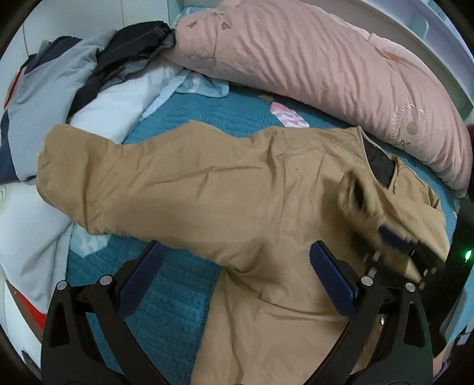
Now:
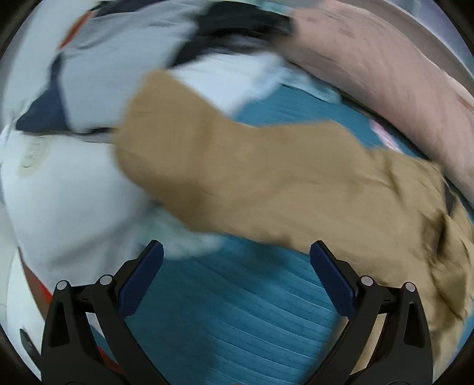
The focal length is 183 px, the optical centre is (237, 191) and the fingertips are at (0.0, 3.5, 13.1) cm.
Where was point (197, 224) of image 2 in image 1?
[91, 228]
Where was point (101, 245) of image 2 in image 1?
[48, 252]
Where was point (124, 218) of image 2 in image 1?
[58, 231]
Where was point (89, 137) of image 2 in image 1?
[28, 182]
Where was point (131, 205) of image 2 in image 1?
[58, 222]
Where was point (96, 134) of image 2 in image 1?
[31, 179]
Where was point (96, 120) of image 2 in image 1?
[27, 171]
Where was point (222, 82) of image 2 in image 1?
[111, 114]
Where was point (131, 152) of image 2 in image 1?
[46, 190]
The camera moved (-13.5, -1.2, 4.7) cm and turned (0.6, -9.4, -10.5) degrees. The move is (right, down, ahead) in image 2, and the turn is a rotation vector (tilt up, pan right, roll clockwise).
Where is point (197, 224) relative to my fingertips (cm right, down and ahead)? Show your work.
Same point in image 1: (91, 228)
Lens distortion: too large to triangulate
Estimated depth ≈ 17.4 cm
Right of the camera = (x − centre x) × depth ÷ focal length = (197 − 237) × 17.4 ÷ 183 = -3.8 cm
Down from the camera = (y − centre y) × depth ÷ focal length = (224 − 191) × 17.4 ÷ 183 = 3.1 cm
From the fingertips = (right, down, depth) − fingertips = (-3.8, 3.1, 17.4) − (0.0, 3.5, 13.1) = (-3.8, -0.4, 4.3) cm
Would closing now pinch that exact spot? no
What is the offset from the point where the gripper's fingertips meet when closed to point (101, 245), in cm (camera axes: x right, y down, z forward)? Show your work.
Same point in image 1: (48, 252)
Lens distortion: too large to triangulate
Estimated depth ≈ 14.8 cm
Right of the camera ≈ -14.4 cm
Down from the camera ≈ 5.7 cm
From the fingertips = (right, down, depth) − fingertips = (-14.4, 5.7, 14.8) − (0.0, 3.5, 13.1) = (-14.4, 2.2, 1.7) cm
Would closing now pinch that exact spot? no
